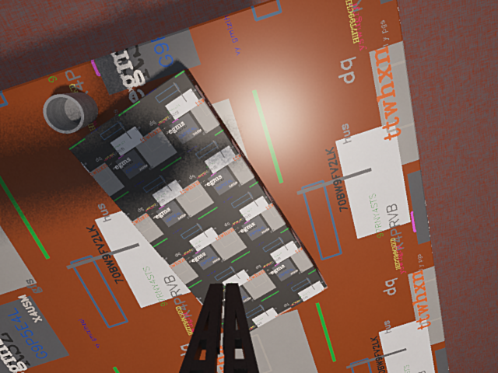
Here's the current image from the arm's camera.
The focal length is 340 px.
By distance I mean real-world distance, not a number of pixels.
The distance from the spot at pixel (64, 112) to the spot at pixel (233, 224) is 17.8 cm.
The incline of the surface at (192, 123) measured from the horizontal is 0 degrees.
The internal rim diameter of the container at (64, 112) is 2.6 cm.
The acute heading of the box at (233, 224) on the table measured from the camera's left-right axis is 58 degrees.
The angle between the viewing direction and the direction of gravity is 20 degrees.
